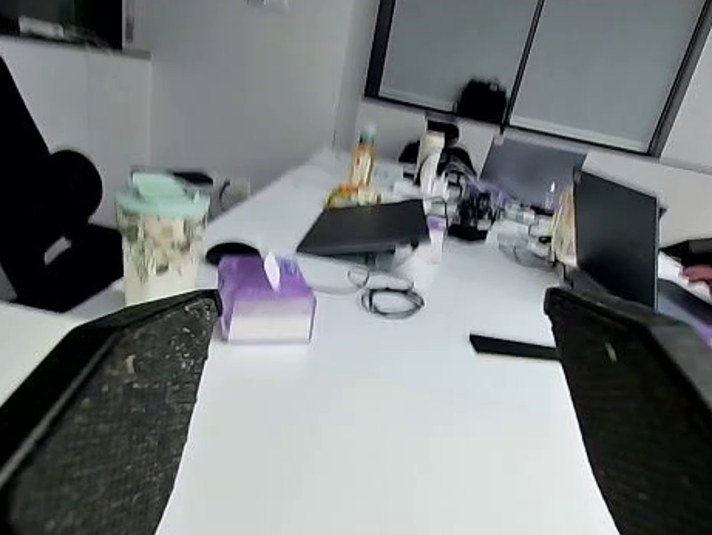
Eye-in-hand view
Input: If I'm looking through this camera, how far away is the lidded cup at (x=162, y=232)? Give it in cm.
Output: About 47.3 centimetres.
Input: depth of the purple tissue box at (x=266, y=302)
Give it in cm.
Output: About 51.6 centimetres.
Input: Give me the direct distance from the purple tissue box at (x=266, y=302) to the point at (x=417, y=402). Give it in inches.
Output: About 7.7 inches.
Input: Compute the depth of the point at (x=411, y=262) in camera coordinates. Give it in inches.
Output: About 34.8 inches.
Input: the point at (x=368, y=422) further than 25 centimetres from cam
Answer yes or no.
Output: Yes.
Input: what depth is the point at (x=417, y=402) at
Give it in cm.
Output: About 48.1 centimetres.
